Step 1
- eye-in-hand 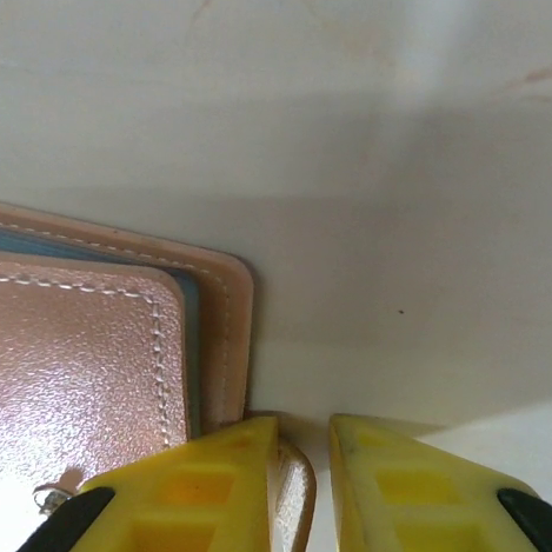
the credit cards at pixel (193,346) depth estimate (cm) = 7.6
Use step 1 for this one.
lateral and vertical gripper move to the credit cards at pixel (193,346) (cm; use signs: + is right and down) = -1.9, -2.8
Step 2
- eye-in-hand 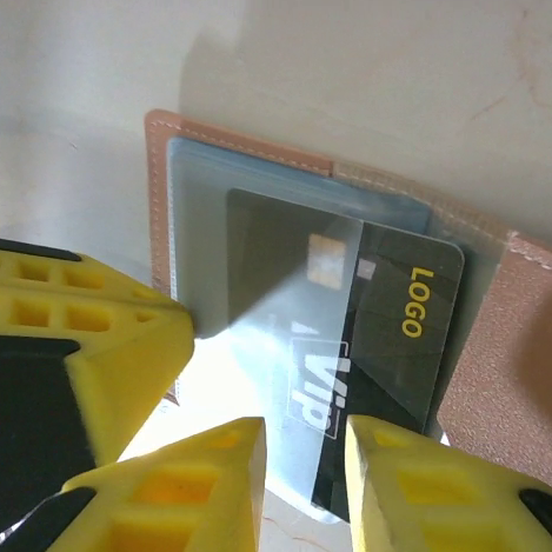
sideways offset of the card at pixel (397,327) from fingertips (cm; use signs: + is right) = 1.9
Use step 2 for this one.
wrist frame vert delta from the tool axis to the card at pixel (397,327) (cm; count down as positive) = -1.9
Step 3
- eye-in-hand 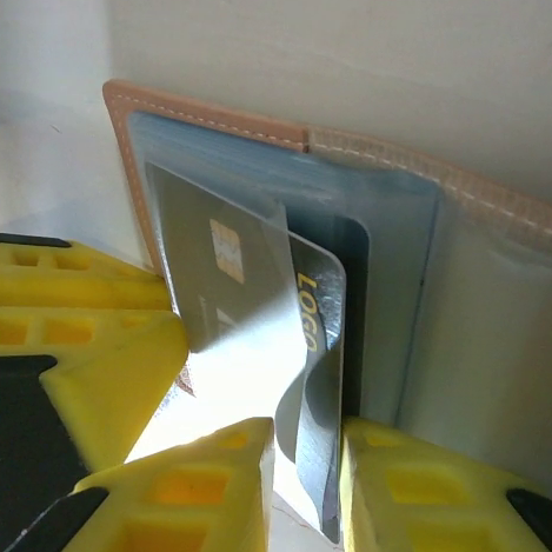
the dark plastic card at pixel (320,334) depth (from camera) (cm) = 8.5
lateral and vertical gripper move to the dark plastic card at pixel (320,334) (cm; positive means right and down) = 0.2, -2.4
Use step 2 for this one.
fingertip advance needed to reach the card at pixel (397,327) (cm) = 1.3
